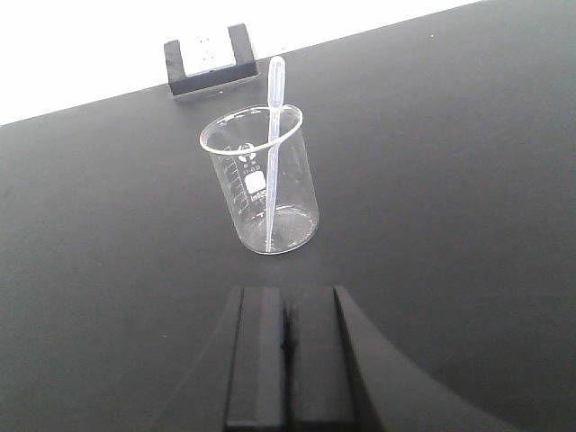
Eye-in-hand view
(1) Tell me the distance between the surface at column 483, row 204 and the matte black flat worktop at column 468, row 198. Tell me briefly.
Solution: About 0.013 metres, straight-line.
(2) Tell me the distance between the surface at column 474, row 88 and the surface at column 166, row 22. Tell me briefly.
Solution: About 0.522 metres, straight-line.
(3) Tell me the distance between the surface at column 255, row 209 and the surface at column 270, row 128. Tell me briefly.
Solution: About 0.070 metres, straight-line.
